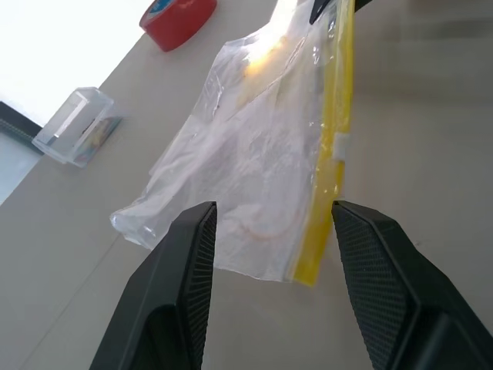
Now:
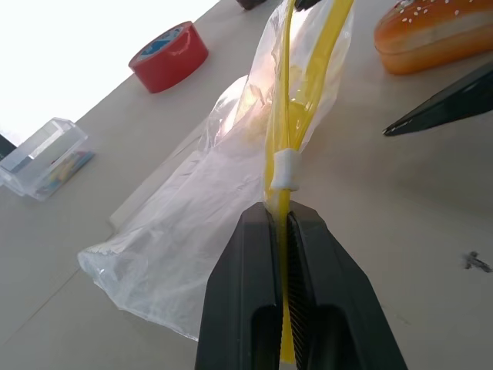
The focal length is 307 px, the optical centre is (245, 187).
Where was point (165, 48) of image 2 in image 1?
[173, 2]
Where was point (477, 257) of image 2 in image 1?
out of view
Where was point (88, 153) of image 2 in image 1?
[116, 117]
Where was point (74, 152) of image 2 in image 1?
[102, 119]
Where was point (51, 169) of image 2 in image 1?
[84, 137]
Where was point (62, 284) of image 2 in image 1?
[120, 233]
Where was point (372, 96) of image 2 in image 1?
[397, 16]
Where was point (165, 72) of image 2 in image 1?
[176, 28]
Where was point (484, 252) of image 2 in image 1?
out of view
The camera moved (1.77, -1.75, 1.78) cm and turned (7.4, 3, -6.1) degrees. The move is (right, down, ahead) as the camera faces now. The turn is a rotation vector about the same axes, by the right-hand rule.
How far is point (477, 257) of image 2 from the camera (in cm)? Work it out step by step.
Match in image 1: out of view, so can't triangulate
Depth by eye: about 12.7 cm
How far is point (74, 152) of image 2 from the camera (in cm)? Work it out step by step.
Match in image 1: (102, 119)
Lens distortion: small
With the camera's turn undone = (102, 119) rotated by (-7.4, -3, 6.1) degrees = (92, 143)
Parallax in x = 92 - 74 = 18 px
Pixels from centre = 92 - 245 = -153 px
Depth = (focal length * move right - pixels from centre * move ahead) / parallax = (307 * 1.77 - (-153) * 1.78) / 18 = (543.39 - (-272.34)) / 18 = 815.73 / 18 = 45.3 cm
